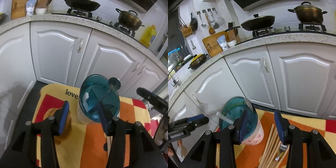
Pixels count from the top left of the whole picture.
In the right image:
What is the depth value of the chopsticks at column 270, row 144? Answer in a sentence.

Measured from the camera, the chopsticks at column 270, row 144 is 19.9 centimetres away.

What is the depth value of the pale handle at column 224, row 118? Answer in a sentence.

Measured from the camera, the pale handle at column 224, row 118 is 21.4 centimetres away.

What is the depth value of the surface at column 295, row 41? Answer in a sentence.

Measured from the camera, the surface at column 295, row 41 is 29.2 centimetres away.

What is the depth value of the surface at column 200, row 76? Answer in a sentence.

Measured from the camera, the surface at column 200, row 76 is 54.7 centimetres away.

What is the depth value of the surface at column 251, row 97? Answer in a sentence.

Measured from the camera, the surface at column 251, row 97 is 94.2 centimetres away.

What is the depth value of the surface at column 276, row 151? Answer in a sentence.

Measured from the camera, the surface at column 276, row 151 is 17.3 centimetres away.

